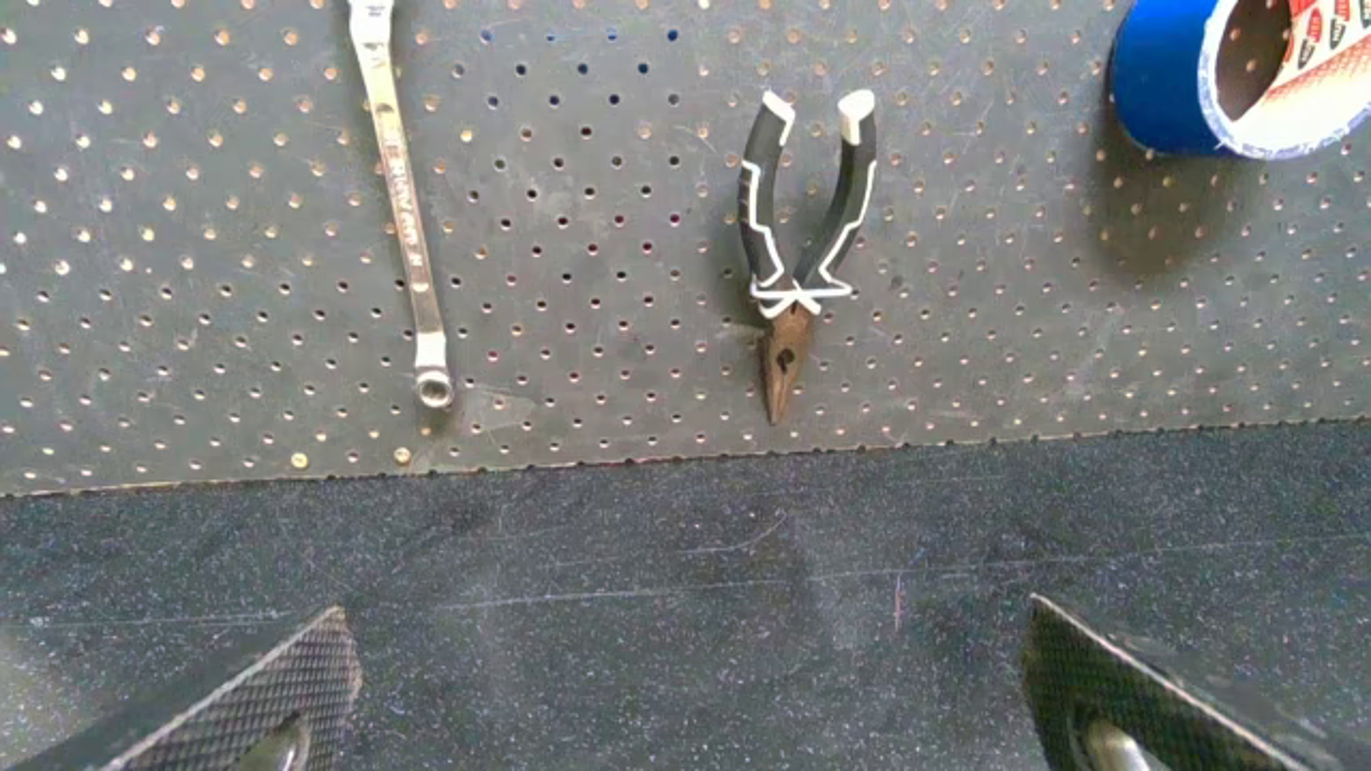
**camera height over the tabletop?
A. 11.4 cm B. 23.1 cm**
B

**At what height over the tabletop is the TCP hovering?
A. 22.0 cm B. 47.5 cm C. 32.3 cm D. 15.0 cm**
D

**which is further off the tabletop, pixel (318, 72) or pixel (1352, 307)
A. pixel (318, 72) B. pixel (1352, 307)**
A

